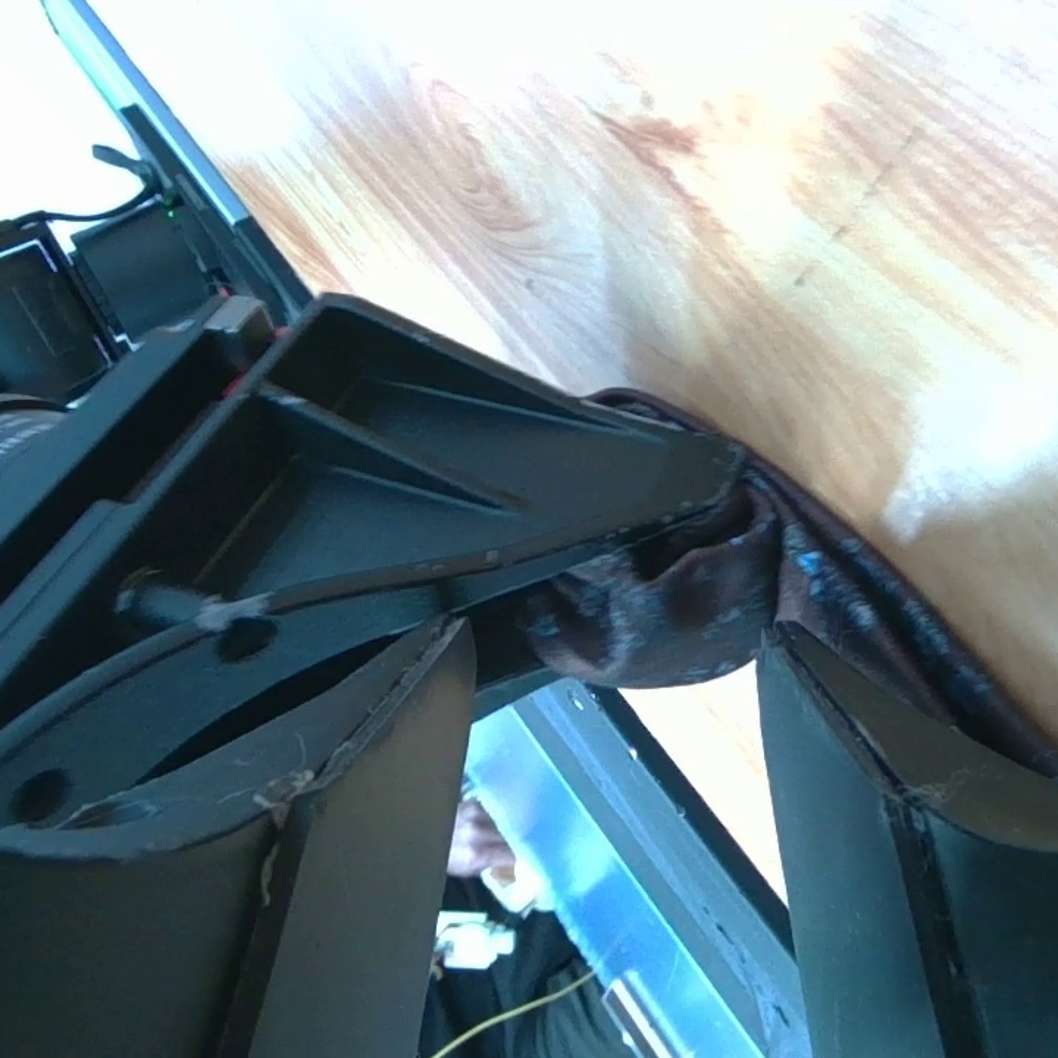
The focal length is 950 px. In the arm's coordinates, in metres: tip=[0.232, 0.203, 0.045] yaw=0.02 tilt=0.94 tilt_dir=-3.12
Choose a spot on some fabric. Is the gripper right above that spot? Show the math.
Fabric: at (654, 619)
Where the gripper would land: (784, 525)
Gap right in the image ≈ 0.001 m
Gap up in the image ≈ -0.001 m
Image right, in the arm's axes = (cos(yaw), sin(yaw)) = (cos(0.02), sin(0.02)) = (1.000, 0.020)
Image up, in the arm's axes = (-sin(yaw), cos(yaw)) = (-0.020, 1.000)
Move = gap right * image right + gap up * image up = 0.001 * (1.000, 0.020) + (-0.001) * (-0.020, 1.000) = (0.001, -0.001) m
New position = tip + move = (0.232, 0.203) + (0.001, -0.001) = (0.233, 0.202) m
Distance to move = sqrt(0.001^2 + (-0.001)^2) = 0.001 m
Lined up (within 0.02 m)? 0.001 < 0.02, so yes
